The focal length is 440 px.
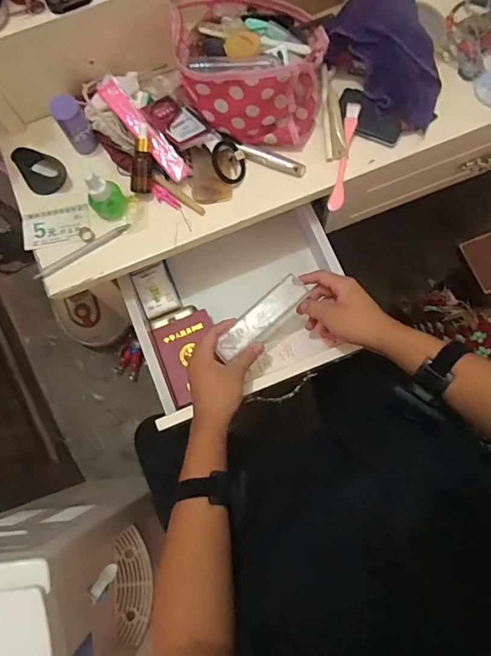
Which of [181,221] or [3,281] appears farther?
[3,281]

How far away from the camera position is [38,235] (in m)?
0.587

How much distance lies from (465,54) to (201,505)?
688mm

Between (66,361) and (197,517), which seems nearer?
(197,517)

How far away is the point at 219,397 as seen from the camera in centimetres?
53.1

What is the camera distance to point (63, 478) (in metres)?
1.155

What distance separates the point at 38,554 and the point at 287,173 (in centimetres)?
55.0

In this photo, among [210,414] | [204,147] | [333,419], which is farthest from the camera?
[333,419]

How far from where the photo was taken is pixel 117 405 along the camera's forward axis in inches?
49.91

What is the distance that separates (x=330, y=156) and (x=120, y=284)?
0.348 metres

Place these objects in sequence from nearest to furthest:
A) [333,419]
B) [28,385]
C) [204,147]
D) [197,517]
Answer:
1. [197,517]
2. [204,147]
3. [333,419]
4. [28,385]

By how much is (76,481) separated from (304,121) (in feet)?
3.431

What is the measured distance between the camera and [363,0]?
61.3 centimetres

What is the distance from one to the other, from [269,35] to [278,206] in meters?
0.208

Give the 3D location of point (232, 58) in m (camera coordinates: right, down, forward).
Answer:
(-0.016, -0.324, 0.532)

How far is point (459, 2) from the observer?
64.6 centimetres

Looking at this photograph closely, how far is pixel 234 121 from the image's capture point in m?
0.572

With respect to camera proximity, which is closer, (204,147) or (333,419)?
(204,147)

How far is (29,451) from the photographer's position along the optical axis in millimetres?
1091

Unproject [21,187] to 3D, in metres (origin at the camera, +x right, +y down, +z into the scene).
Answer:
(-0.302, -0.189, 0.595)

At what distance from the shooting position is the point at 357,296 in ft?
1.771

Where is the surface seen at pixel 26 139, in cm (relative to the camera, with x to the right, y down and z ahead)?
(-31.1, -26.7, 62.5)

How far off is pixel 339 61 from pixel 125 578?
0.891 meters
